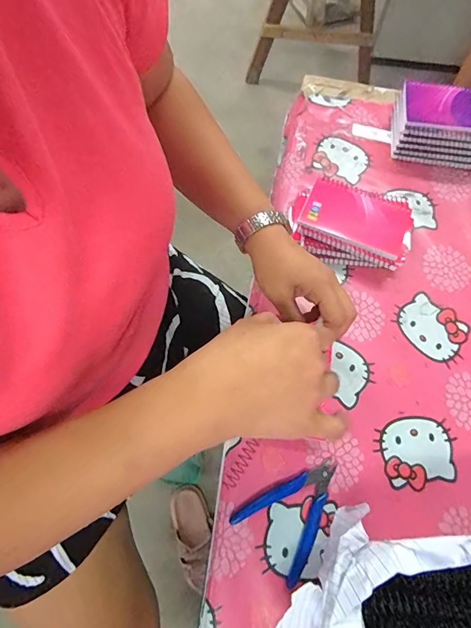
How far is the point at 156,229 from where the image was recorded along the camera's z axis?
30.4cm

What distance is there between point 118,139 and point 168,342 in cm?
28.1

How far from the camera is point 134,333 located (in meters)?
0.337

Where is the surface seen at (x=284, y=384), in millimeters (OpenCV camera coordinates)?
(32, 46, 253)

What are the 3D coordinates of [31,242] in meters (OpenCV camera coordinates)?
(-0.116, -0.041, 0.220)

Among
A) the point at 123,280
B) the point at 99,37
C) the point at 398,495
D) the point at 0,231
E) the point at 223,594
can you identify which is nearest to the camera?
the point at 0,231

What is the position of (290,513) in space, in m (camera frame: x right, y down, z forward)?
(0.058, 0.208, 0.402)

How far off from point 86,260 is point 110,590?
0.445 metres

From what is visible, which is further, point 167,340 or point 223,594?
point 167,340

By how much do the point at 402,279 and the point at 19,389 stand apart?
1.493 feet

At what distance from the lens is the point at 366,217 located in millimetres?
503

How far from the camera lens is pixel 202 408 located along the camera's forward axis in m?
0.247

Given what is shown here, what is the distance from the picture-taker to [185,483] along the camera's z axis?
1.029 meters

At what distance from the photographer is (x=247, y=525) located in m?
0.396

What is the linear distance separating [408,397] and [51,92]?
0.441m

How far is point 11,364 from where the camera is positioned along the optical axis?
8.59 inches

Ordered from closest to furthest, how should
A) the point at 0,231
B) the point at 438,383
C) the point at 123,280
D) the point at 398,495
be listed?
the point at 0,231 → the point at 123,280 → the point at 398,495 → the point at 438,383

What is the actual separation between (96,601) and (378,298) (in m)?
0.508

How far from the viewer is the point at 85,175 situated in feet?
0.773

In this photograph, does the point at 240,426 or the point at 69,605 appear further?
the point at 69,605

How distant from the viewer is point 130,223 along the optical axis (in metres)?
0.275

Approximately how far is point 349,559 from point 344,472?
3.89 inches

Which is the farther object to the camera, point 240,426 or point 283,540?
point 283,540
